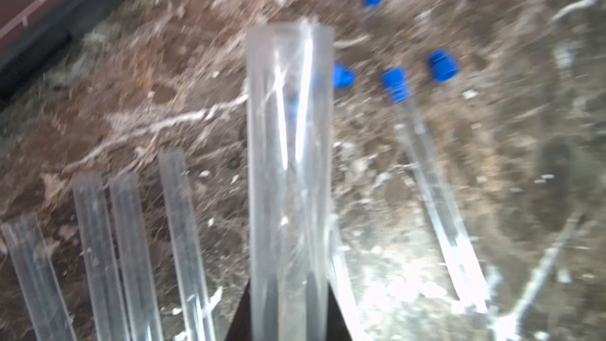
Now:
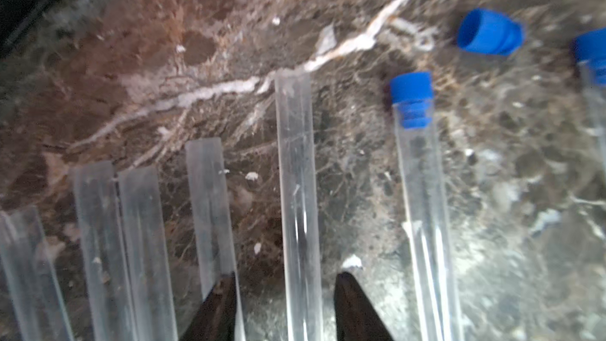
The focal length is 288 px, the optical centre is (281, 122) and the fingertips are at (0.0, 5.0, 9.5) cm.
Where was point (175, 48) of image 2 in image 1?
[146, 93]
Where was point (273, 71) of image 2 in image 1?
[215, 104]
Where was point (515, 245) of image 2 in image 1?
[368, 196]
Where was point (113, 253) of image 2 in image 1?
[102, 241]
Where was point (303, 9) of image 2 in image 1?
[232, 66]
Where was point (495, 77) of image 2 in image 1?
[347, 100]
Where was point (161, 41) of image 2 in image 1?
[136, 89]
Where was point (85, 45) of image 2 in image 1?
[77, 95]
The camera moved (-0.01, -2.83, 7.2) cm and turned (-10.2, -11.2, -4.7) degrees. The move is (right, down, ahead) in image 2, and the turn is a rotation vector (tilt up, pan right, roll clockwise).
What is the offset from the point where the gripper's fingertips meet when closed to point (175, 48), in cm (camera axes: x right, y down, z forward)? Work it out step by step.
Match in image 1: (146, 93)
Lens distortion: small
Without the rotation = (146, 93) rotated by (10.2, 11.2, 4.7) degrees = (211, 35)
Disparity in x = 211 − 175 = 36 px
Pixels from centre = 211 − 281 = -70 px
Depth = (focal length × move right − pixels from centre × move ahead) ÷ disparity = (288 × (-0.01) − (-70) × 7.2) ÷ 36 = (-2.88 − (-504)) ÷ 36 = 501.12 ÷ 36 = 13.9 cm
Right of the camera ≈ -5.1 cm
Down from the camera ≈ -3.4 cm
From the fingertips = (right, down, depth) − fingertips = (-5.1, -3.4, 13.9) − (0.0, 5.0, 9.5) = (-5.1, -8.4, 4.4) cm
Would closing now pinch that exact spot? no
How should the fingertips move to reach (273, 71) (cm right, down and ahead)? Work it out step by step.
Match in image 1: (215, 104)
Lens distortion: small
Without the rotation = (215, 104) rotated by (10.2, 11.2, 4.7) degrees = (275, 49)
Disparity in y = 49 − 71 = -22 px
Pixels from centre = 49 − 122 = -73 px
Depth = (focal length × move down − pixels from centre × move ahead) ÷ disparity = (288 × (-2.83) − (-73) × 7.2) ÷ (-22) = (-815.04 − (-525.6)) ÷ (-22) = -289.44 ÷ (-22) = 13.2 cm
Right of the camera = (x − centre x) × depth ÷ focal length = (273 − 281) × 13.2 ÷ 288 = -0.4 cm
Down from the camera = (y − centre y) × depth ÷ focal length = (71 − 122) × 13.2 ÷ 288 = -2.3 cm
From the fingertips = (right, down, depth) − fingertips = (-0.4, -2.3, 13.2) − (0.0, 5.0, 9.5) = (-0.4, -7.3, 3.7) cm
Would closing now pinch that exact spot? no
